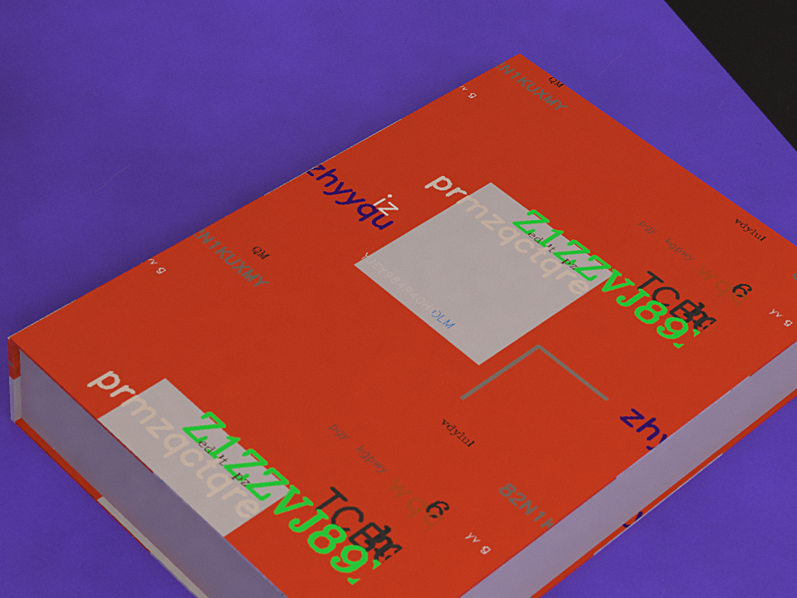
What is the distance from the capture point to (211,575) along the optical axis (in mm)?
502

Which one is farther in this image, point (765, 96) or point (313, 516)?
point (765, 96)

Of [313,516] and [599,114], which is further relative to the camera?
[599,114]

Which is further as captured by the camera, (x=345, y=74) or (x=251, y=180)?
(x=345, y=74)

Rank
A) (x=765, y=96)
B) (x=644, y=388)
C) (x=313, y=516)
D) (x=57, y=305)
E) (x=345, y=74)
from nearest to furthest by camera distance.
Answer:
(x=313, y=516) < (x=644, y=388) < (x=57, y=305) < (x=345, y=74) < (x=765, y=96)

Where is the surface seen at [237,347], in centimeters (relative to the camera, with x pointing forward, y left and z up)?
(52.8, 4.3, -1.3)

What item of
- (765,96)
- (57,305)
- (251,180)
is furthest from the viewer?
(765,96)

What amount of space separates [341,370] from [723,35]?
1330 millimetres

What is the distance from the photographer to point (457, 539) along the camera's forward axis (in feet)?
1.61

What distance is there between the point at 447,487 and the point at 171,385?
77 millimetres

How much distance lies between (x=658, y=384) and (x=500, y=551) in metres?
0.07

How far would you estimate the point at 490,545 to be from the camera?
0.49m

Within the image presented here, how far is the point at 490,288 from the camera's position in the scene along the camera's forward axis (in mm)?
554

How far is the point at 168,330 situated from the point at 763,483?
0.17m

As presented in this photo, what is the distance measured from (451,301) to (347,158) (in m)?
0.06

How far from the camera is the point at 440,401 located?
20.55 inches

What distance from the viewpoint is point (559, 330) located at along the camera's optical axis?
545 mm

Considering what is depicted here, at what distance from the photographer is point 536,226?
57.4 centimetres

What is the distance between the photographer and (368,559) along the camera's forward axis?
0.48 meters

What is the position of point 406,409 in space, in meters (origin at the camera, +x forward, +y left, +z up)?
(0.519, -0.002, -0.029)

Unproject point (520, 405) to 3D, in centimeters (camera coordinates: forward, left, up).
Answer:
(52.4, -3.2, -2.8)

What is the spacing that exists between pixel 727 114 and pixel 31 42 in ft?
0.78

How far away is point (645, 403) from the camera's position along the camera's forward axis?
53.0cm
